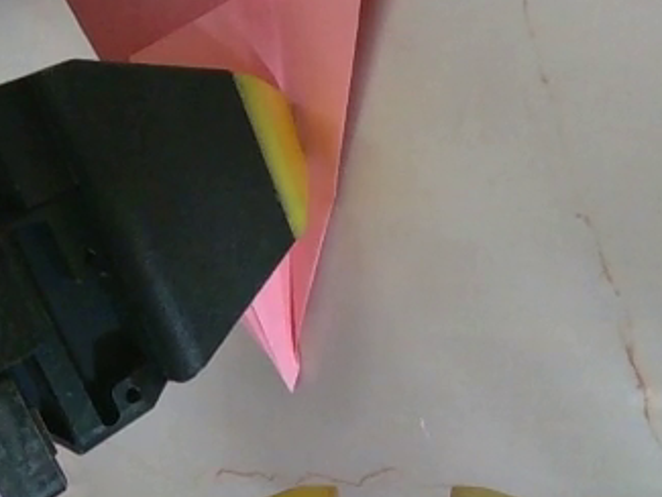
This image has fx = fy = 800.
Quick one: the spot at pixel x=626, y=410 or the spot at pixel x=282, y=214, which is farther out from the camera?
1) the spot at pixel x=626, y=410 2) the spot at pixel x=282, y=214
2
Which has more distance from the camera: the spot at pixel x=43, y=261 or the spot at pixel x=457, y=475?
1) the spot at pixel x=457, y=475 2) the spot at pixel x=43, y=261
1
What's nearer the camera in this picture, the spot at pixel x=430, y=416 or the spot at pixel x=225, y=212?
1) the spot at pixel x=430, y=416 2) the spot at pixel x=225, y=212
2
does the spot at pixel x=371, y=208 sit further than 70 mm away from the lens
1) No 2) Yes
2
